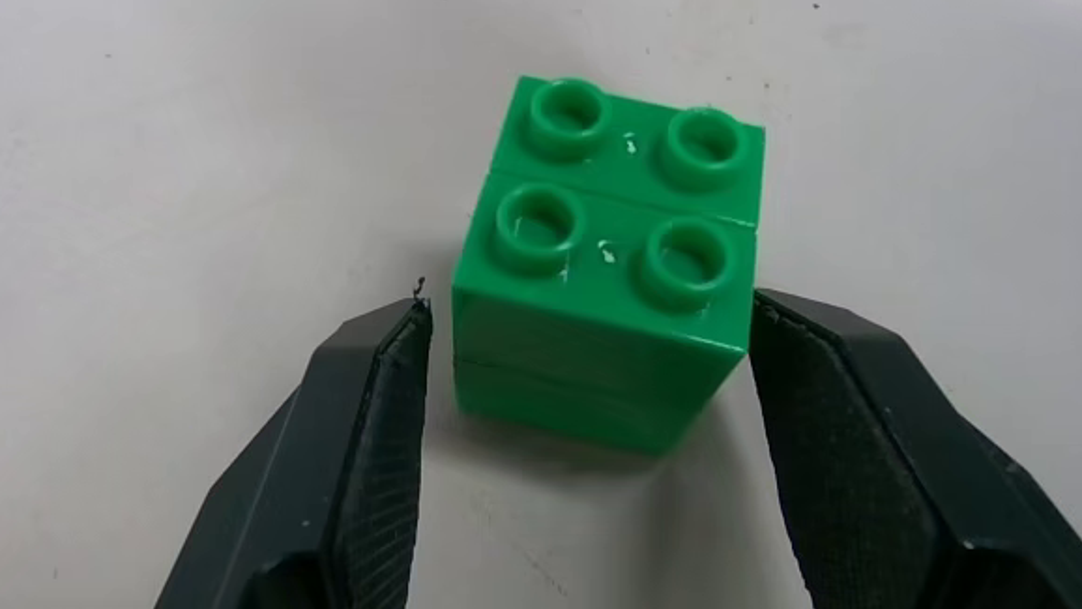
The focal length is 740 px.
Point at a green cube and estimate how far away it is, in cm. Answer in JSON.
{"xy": [605, 270], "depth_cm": 8.6}
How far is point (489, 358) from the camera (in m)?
0.10
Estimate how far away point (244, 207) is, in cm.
12.8
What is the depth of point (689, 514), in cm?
10.4
